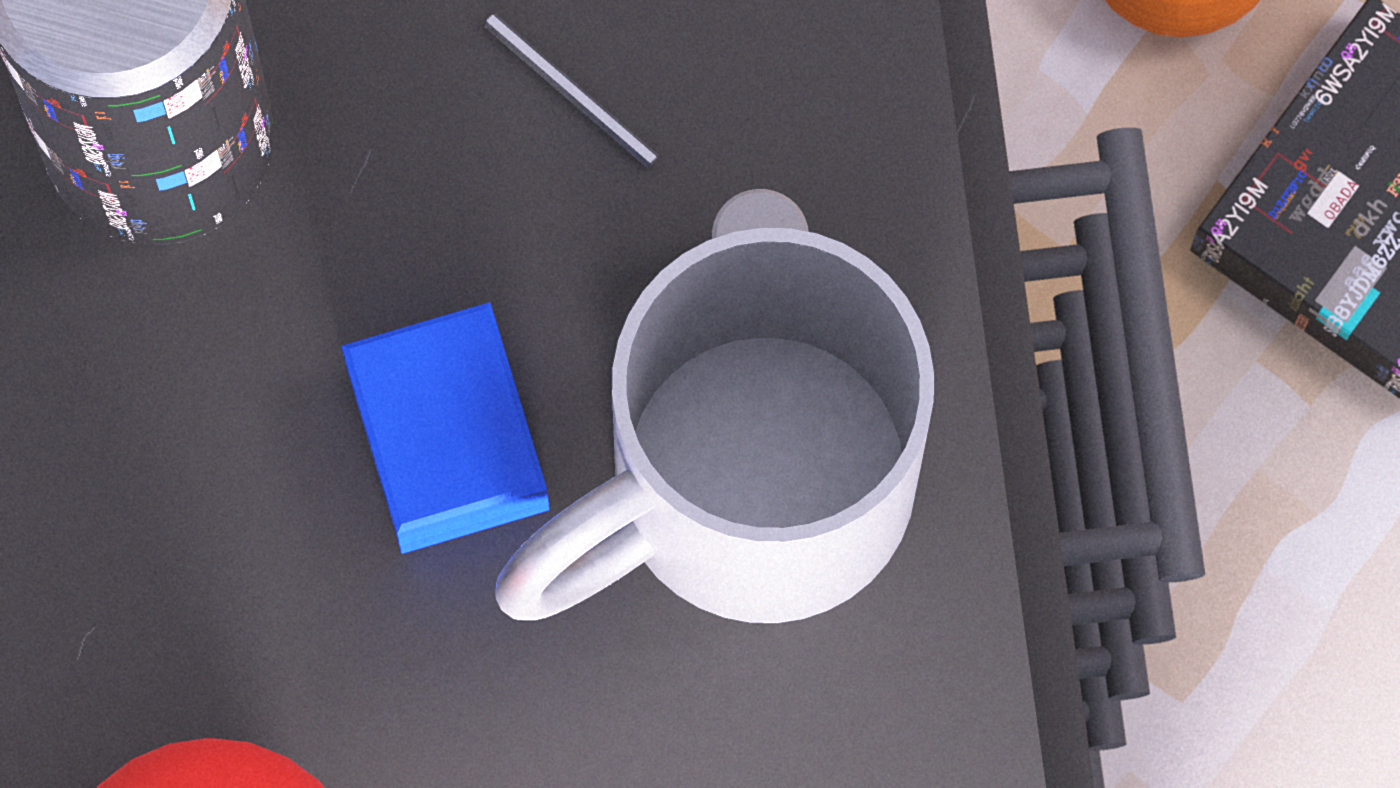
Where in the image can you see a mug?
(749,434)

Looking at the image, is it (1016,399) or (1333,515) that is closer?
(1016,399)

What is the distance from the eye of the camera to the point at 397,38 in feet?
4.532

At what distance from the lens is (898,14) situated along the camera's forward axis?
1383 mm

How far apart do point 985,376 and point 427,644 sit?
0.461 ft

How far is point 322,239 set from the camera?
1.371 m

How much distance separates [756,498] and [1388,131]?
47.9 cm

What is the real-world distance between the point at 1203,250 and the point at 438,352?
500mm

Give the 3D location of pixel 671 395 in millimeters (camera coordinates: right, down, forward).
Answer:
(-6, 0, 1359)

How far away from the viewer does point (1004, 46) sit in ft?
5.961

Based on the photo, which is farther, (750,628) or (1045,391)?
(1045,391)

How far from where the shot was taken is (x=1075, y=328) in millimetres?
1577

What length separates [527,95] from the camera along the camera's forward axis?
4.522 feet

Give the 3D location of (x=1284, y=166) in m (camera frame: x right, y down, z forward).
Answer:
(0.173, -0.067, 1.779)

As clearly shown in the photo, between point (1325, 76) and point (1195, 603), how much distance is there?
0.529ft

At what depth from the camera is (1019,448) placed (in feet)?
4.509

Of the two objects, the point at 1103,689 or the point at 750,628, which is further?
the point at 1103,689

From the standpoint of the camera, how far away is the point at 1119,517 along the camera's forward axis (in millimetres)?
1485
